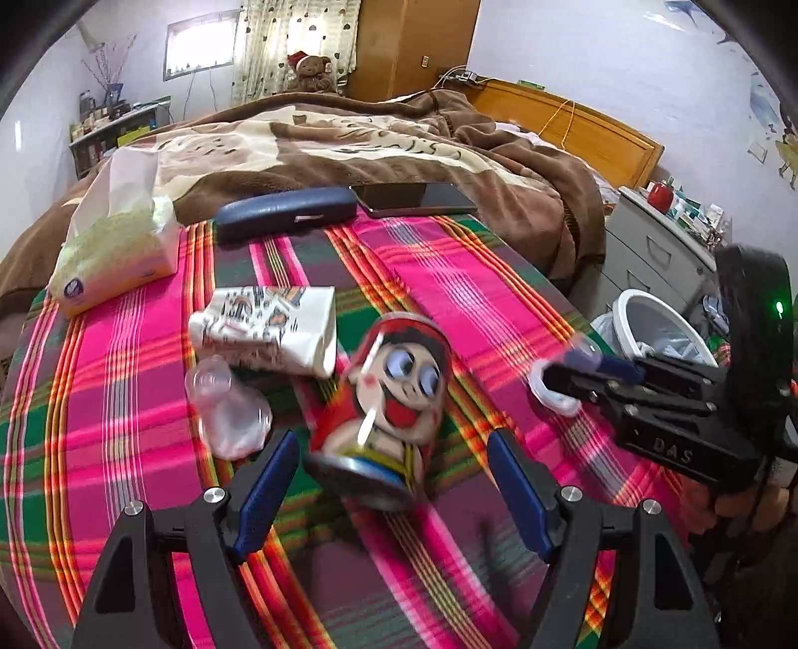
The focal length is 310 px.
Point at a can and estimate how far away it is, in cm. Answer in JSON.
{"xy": [372, 440], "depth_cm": 10.8}
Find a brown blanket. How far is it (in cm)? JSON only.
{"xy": [536, 196], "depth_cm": 69.3}
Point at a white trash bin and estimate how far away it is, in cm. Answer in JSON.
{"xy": [641, 323], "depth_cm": 34.3}
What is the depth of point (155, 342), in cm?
17.2
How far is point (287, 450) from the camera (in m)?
0.10
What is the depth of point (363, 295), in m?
0.23
